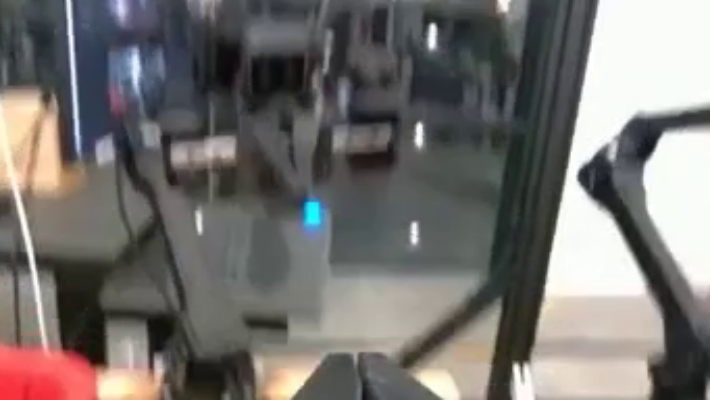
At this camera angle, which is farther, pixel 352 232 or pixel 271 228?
pixel 352 232

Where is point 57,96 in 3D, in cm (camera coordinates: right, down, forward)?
(-39.6, -13.7, 87.6)

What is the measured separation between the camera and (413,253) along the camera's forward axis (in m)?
3.750

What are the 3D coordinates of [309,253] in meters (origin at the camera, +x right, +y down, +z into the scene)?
(-0.090, 0.102, 1.274)

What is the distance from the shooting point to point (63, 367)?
20.94 inches

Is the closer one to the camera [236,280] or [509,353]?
[509,353]

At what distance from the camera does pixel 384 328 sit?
308.8cm

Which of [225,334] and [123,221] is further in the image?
[123,221]

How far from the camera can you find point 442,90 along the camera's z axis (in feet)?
11.664

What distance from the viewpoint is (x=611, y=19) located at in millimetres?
3080

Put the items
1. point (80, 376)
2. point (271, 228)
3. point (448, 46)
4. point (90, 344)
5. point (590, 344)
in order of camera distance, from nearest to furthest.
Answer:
point (80, 376) → point (90, 344) → point (271, 228) → point (590, 344) → point (448, 46)

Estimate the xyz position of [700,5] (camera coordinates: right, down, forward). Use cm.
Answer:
(144.5, -81.0, 306.4)

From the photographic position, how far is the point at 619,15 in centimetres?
307.5

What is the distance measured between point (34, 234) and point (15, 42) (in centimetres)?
223.6

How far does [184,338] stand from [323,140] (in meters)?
0.341

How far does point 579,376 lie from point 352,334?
951mm

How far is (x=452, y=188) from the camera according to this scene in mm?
3705

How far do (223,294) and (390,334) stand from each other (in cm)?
235.1

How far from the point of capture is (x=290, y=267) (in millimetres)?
1183

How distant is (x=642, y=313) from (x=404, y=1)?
189.8 cm

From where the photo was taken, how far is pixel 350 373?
92 mm

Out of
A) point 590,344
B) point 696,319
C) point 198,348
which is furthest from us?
point 590,344

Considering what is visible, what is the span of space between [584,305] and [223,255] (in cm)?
266.6
